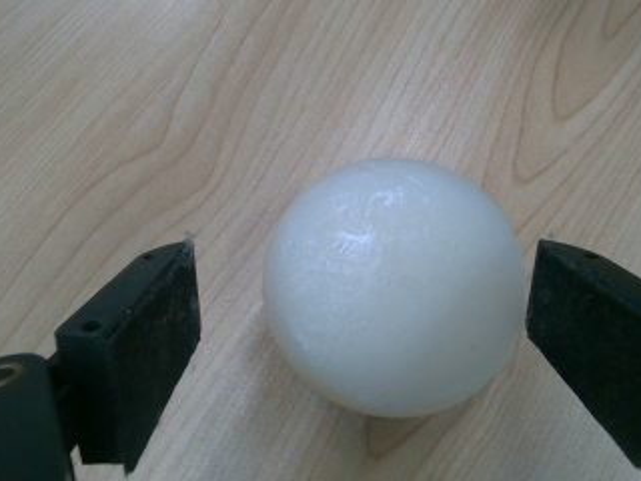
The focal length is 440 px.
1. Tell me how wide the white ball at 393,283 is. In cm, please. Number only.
6.1
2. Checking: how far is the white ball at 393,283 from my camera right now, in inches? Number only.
3.9
